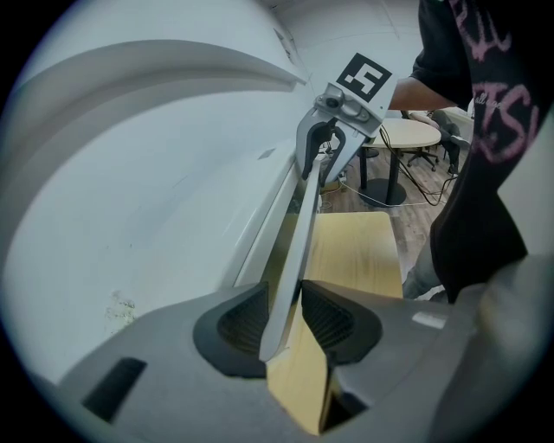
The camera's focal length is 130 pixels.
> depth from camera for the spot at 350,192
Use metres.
1.526 m.
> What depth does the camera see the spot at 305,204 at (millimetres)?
151 mm.
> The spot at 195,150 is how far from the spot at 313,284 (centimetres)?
55.7 cm.
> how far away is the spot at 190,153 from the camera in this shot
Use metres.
0.389 m.
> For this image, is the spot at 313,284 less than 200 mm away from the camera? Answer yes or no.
Yes.
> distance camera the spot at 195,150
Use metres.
0.405 m.
